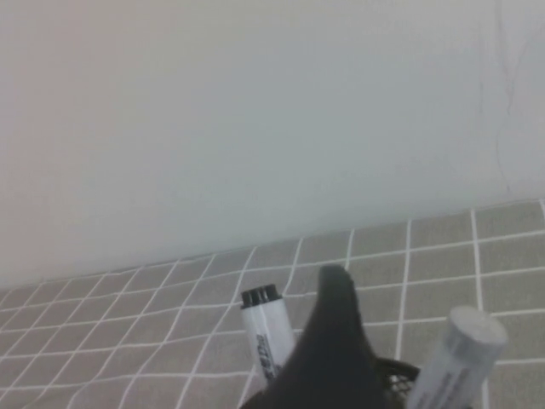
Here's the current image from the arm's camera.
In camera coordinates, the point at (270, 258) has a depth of 49.0 centimeters.
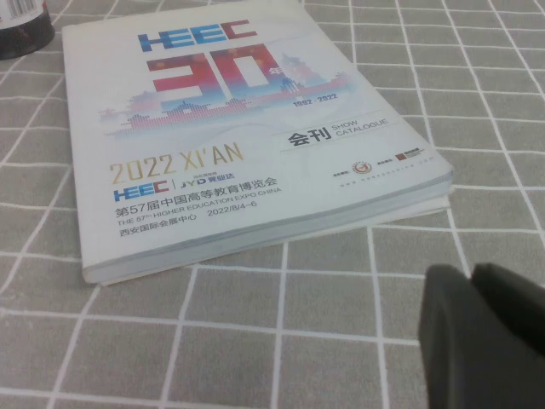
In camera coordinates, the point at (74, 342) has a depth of 24.7 centimeters.
